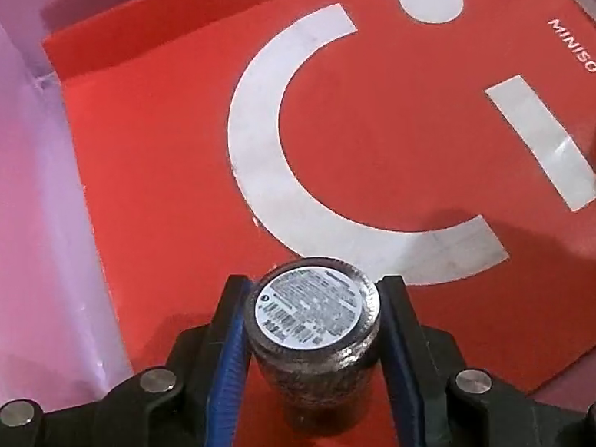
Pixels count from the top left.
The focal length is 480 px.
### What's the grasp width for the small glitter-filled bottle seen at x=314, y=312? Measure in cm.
2.6 cm.

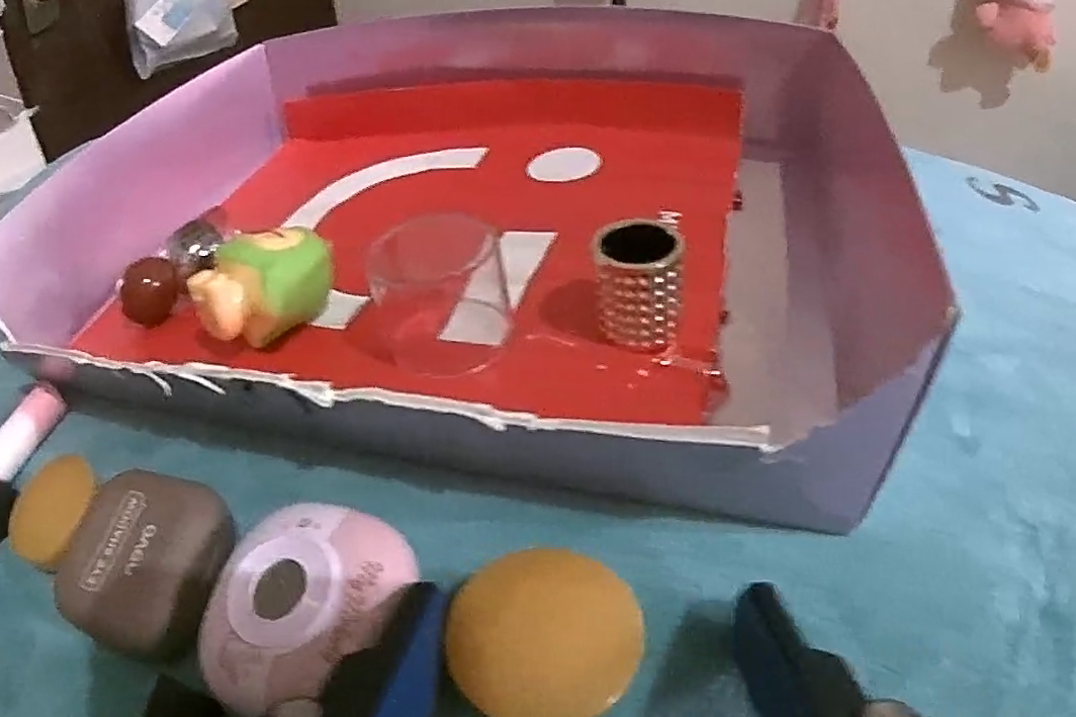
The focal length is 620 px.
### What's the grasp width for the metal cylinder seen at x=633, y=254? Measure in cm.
2.2 cm.

